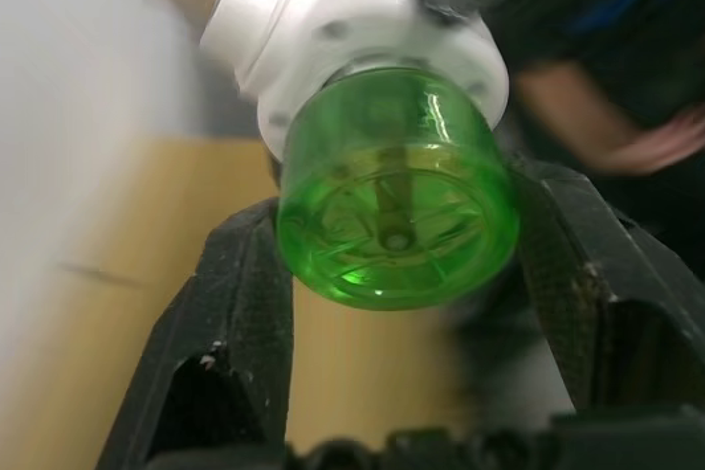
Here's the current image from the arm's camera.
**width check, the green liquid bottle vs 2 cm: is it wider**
yes

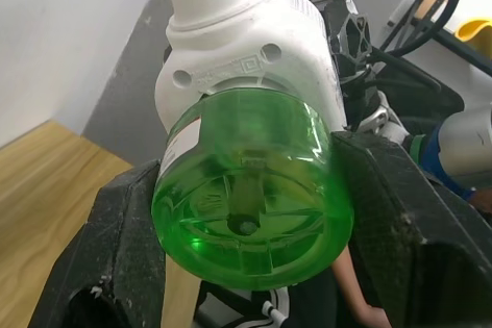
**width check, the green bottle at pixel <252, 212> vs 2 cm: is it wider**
yes

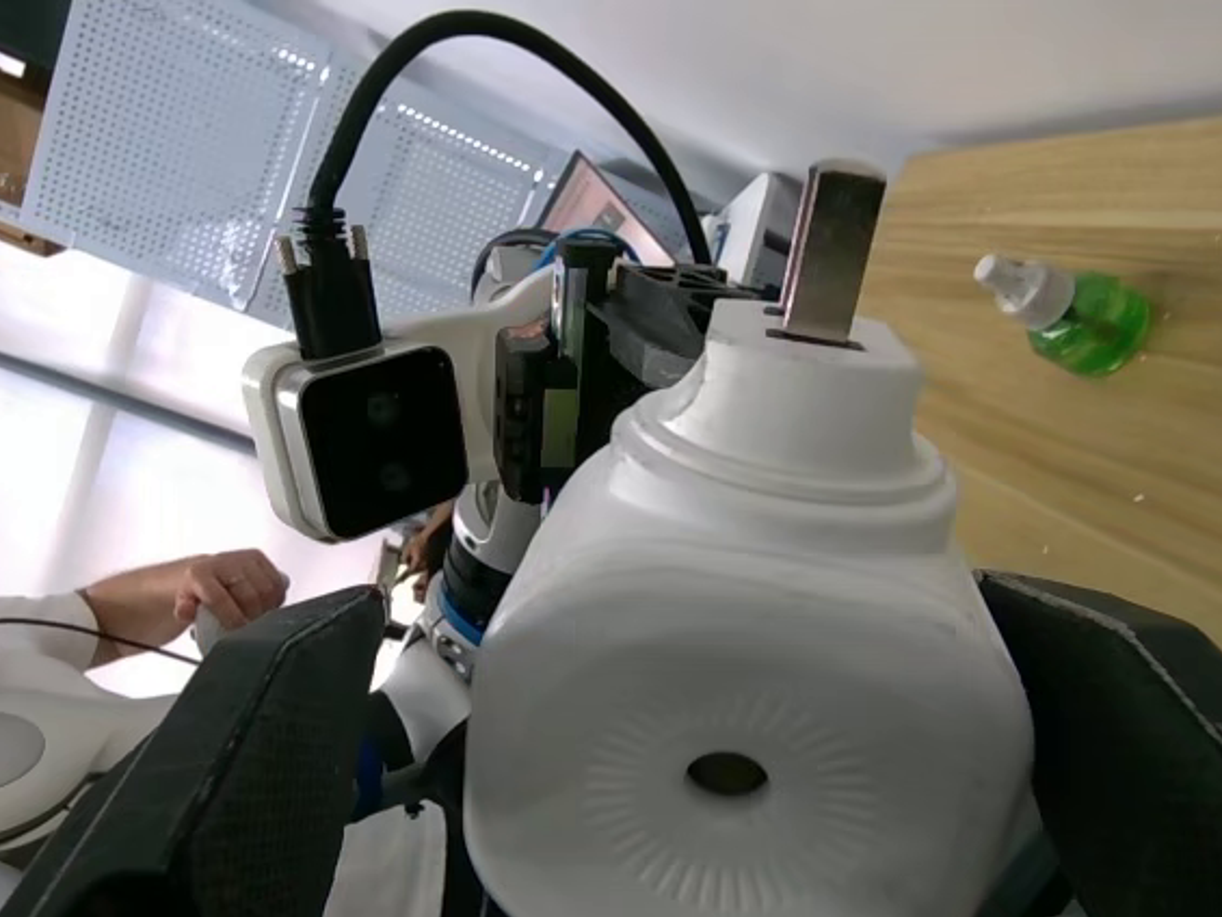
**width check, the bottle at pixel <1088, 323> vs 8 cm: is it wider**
no

